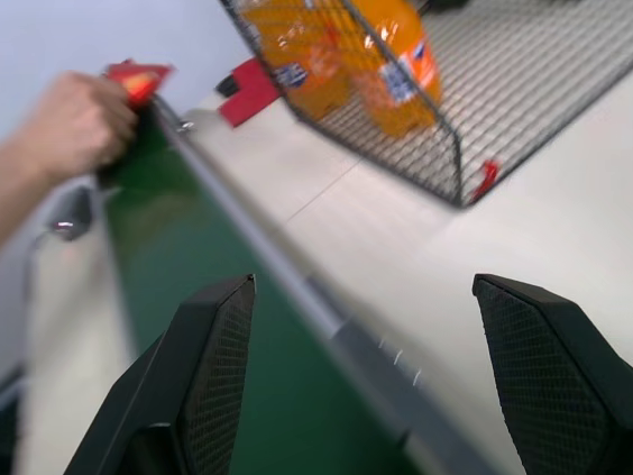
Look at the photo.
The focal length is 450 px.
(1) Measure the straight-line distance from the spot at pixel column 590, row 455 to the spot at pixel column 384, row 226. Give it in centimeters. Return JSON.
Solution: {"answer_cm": 24.8}
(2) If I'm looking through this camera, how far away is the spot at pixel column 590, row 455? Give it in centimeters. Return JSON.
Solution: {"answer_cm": 6.1}
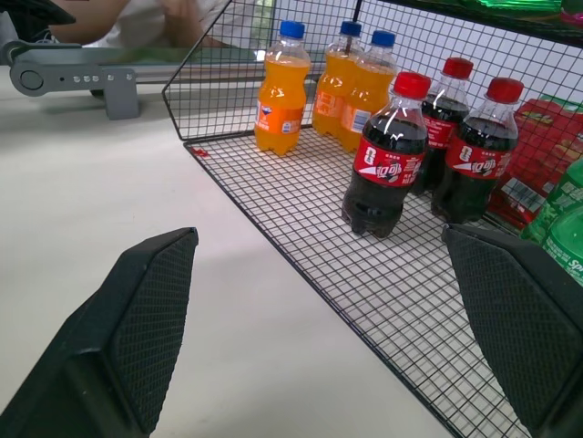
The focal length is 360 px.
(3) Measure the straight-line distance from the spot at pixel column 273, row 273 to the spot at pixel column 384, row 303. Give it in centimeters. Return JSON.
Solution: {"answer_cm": 9.7}
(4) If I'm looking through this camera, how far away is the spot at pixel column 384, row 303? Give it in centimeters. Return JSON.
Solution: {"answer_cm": 29.9}
